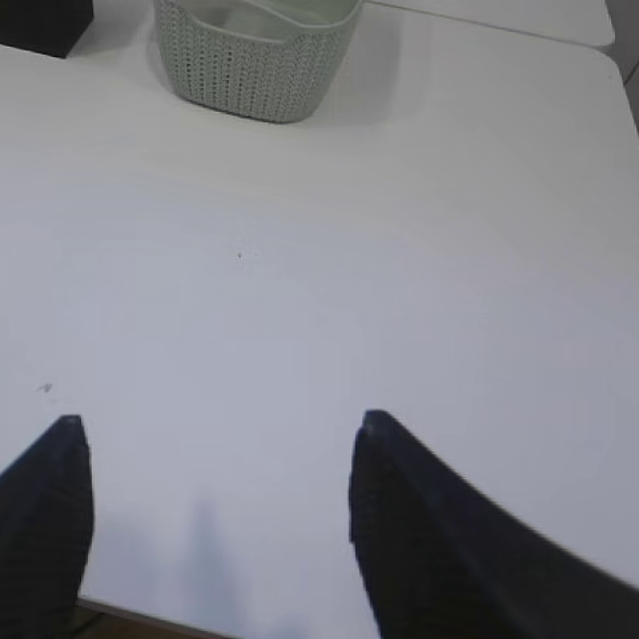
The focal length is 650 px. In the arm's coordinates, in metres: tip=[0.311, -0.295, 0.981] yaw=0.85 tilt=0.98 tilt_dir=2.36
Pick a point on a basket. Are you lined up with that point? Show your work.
Basket: at (250, 59)
Spot straight below the gripper: (168, 590)
Error right in the image: about 0.048 m
Error up in the image: about 0.346 m
Image right, in the arm's axes = (cos(yaw), sin(yaw)) = (cos(0.85), sin(0.85)) = (0.660, 0.751)
Image up, in the arm's axes = (-sin(yaw), cos(yaw)) = (-0.751, 0.660)
Move = error right * image right + error up * image up = 0.048 * (0.660, 0.751) + 0.346 * (-0.751, 0.660) = (-0.228, 0.264) m
Goal = tip + move = (0.311, -0.295) + (-0.228, 0.264) = (0.083, -0.031) m
Length of the move = sqrt((-0.228)^2 + 0.264^2) = 0.349 m
Lined up (within 0.02 m)? 0.349 >= 0.02, so no
